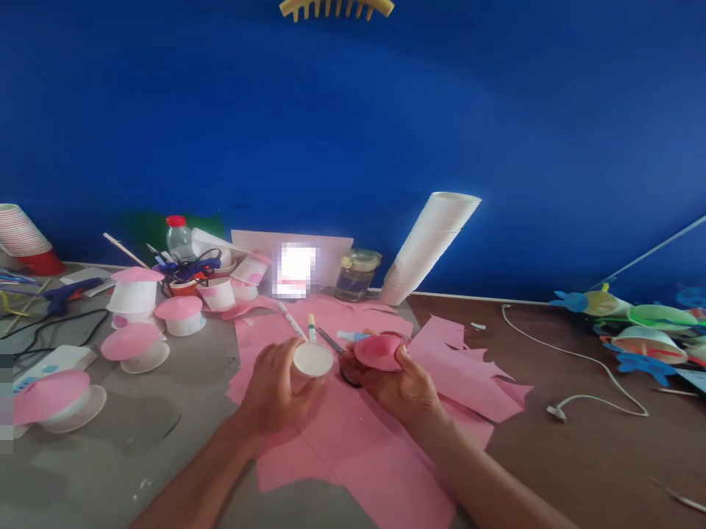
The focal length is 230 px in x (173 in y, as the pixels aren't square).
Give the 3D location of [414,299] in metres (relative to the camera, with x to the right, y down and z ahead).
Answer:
(0.139, 0.113, 0.627)

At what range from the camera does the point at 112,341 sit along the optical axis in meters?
0.262

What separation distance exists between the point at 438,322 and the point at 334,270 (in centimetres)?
26.0

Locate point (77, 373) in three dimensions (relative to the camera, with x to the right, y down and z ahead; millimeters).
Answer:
(-351, 190, 223)

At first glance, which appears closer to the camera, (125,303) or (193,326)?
(125,303)

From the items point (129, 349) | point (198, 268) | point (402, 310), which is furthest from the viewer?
point (402, 310)

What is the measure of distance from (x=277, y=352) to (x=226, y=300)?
0.213 m

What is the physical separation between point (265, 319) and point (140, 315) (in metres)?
0.218

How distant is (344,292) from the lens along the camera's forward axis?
54.2 cm

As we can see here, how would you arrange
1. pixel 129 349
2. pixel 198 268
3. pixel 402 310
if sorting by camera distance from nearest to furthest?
pixel 129 349
pixel 198 268
pixel 402 310

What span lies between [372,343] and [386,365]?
43 mm

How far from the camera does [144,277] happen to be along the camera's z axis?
11.82 inches

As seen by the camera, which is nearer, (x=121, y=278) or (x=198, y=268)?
(x=121, y=278)

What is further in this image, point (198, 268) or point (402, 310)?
point (402, 310)

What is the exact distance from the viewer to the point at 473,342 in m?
0.526

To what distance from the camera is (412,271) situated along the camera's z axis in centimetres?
49.3

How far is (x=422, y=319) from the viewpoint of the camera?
558mm

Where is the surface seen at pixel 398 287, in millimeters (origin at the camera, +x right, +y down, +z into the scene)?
(88, 63, 525)

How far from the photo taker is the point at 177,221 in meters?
0.374

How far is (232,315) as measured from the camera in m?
0.425

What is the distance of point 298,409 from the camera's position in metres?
0.256

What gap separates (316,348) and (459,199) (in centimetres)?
35.6

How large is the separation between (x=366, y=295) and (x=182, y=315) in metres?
0.402
